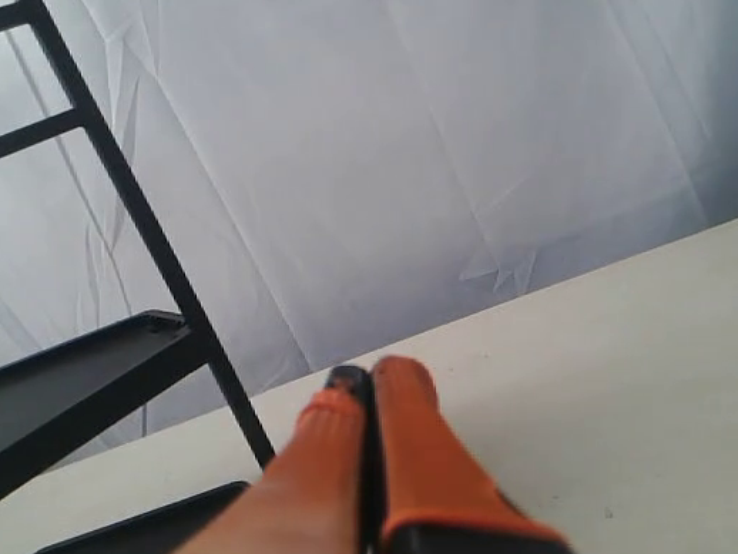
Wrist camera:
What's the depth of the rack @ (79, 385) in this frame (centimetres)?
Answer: 42.8 centimetres
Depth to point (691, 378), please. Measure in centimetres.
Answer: 50.5 centimetres
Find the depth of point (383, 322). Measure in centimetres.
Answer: 82.3 centimetres
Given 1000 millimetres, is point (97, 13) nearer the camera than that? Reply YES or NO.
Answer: YES
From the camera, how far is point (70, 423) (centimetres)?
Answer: 39.0 centimetres
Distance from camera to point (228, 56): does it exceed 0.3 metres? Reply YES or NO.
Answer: YES
